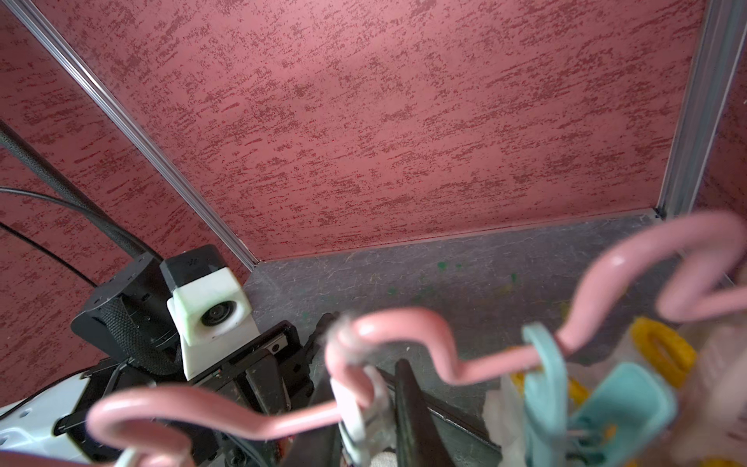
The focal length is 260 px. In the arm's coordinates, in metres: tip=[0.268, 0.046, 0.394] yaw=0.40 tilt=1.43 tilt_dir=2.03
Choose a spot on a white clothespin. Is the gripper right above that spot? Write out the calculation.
White clothespin: pixel (355, 411)
Spot straight below the gripper: (370, 377)
Gap right in the image ≈ 0.004 m
Gap up in the image ≈ -0.019 m
Image right, in the arm's axes = (cos(yaw), sin(yaw)) = (cos(0.40), sin(0.40)) = (0.921, 0.389)
Image up, in the arm's axes = (-sin(yaw), cos(yaw)) = (-0.389, 0.921)
Move = gap right * image right + gap up * image up = 0.004 * (0.921, 0.389) + (-0.019) * (-0.389, 0.921) = (0.011, -0.016) m
New position = tip + move = (0.268, 0.046) + (0.011, -0.016) = (0.279, 0.030) m
Distance to move = sqrt(0.011^2 + (-0.016)^2) = 0.019 m
Lined up (within 0.02 m)? 0.019 < 0.02, so yes
